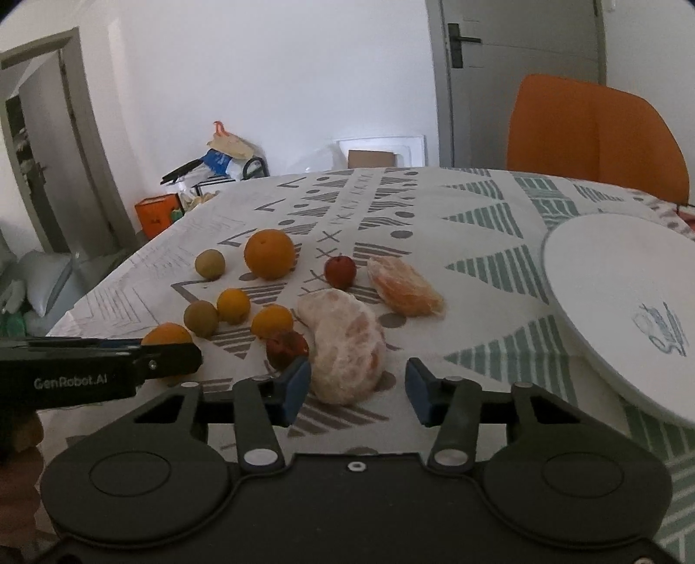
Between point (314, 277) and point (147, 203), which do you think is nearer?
point (314, 277)

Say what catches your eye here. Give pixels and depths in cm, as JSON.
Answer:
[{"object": "peeled segment", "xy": [345, 352], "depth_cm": 16.8}]

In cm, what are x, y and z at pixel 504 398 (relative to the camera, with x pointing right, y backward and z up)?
(4.3, -8.3, -3.2)

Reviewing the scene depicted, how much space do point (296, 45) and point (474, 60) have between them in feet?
2.944

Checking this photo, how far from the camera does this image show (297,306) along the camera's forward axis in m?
0.214

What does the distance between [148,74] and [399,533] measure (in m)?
2.566

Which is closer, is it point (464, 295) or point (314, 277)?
point (464, 295)

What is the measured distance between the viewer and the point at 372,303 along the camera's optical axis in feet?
0.718

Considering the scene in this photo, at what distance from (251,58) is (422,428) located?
6.339ft

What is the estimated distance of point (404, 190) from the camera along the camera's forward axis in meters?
0.366

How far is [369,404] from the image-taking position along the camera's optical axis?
156mm

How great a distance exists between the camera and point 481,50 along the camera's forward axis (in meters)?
1.116

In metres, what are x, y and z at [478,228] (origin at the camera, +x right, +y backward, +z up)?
(0.108, -0.274, 0.052)

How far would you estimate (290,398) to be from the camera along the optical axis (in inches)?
3.83

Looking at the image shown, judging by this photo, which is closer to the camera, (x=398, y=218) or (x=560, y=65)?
(x=398, y=218)

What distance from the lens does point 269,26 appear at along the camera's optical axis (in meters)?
1.261

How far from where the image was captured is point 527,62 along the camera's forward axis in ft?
3.537

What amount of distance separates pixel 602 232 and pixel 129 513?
0.964ft
